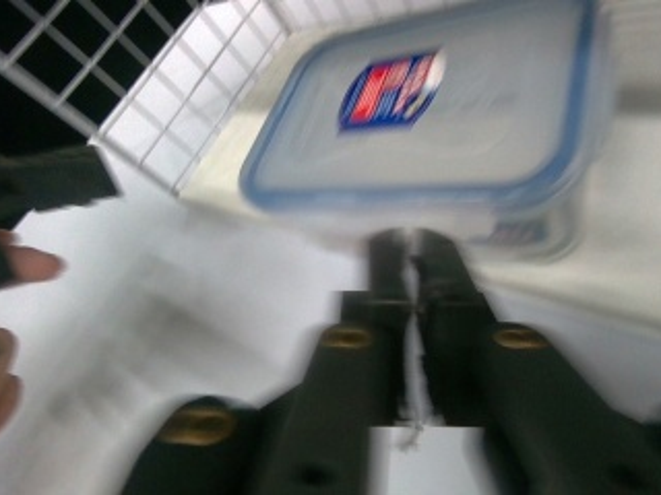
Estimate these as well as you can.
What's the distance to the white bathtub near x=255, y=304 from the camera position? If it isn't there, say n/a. n/a
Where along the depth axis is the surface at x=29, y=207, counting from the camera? 20.1 centimetres.
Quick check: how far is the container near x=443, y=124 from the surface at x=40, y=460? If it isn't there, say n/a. 27.3 centimetres.
